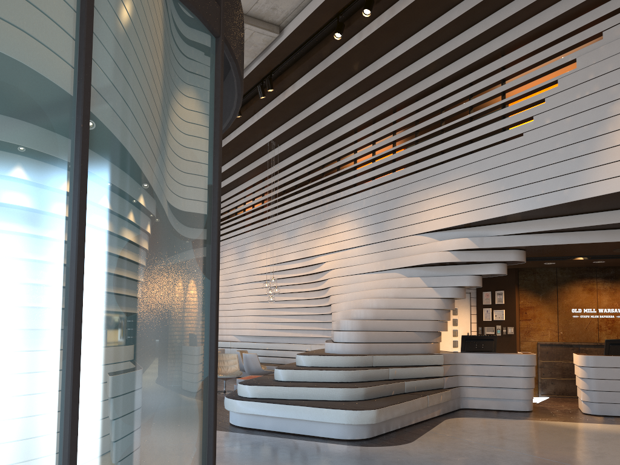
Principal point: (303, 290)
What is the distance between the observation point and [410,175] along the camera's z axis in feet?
29.9

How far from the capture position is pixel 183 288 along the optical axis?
69.8 inches

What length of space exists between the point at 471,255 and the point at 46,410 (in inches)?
302

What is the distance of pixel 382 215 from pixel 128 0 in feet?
27.5

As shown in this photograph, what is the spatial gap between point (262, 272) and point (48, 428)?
12.5 metres

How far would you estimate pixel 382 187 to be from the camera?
9.76 metres

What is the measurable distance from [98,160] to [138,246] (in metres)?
0.27

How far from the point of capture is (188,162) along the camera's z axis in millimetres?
1812

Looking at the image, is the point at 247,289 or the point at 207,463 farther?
the point at 247,289

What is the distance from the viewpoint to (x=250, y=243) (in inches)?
575

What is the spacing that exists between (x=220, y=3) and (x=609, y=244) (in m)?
7.37

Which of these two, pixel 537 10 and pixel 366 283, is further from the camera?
pixel 366 283

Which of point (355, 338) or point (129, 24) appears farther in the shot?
point (355, 338)

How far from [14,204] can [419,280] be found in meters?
7.96

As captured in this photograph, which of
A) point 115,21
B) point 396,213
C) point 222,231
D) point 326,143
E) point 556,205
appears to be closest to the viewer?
point 115,21

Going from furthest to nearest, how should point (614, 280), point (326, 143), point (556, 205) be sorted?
point (326, 143), point (614, 280), point (556, 205)

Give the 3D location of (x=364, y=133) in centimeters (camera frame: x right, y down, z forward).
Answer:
(118, -305, 1040)

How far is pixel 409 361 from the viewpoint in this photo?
319 inches

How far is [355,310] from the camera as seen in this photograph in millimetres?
8765

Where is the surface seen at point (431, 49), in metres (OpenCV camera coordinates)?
(1.96, -3.70, 8.22)

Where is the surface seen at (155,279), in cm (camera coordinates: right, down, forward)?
(-46, -3, 164)

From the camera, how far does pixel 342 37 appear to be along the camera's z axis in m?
8.56

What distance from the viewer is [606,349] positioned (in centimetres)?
860
